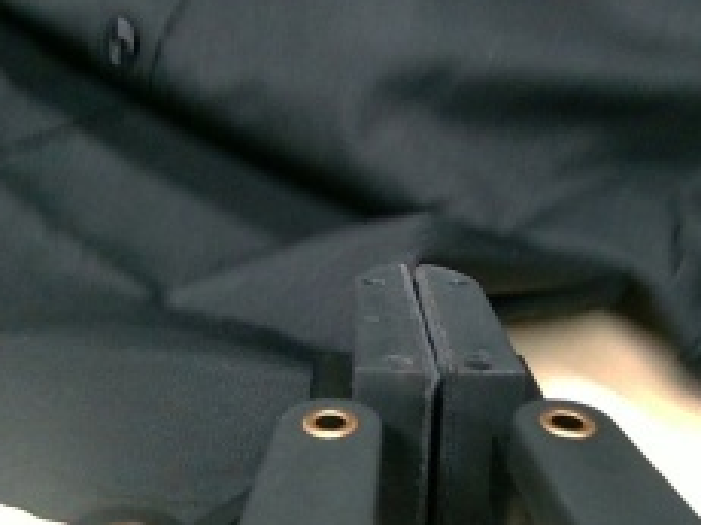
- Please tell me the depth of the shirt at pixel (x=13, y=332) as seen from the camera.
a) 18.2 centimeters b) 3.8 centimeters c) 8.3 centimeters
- a
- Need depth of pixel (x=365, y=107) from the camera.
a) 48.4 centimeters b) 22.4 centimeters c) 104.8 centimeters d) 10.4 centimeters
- b
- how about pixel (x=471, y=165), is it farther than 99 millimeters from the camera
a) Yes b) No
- a
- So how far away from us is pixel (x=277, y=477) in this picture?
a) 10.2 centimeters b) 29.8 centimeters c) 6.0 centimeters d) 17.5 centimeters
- c
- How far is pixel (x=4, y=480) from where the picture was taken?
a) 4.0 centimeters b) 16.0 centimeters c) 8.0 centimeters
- b
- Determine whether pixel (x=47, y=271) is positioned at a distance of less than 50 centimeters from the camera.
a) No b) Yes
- b
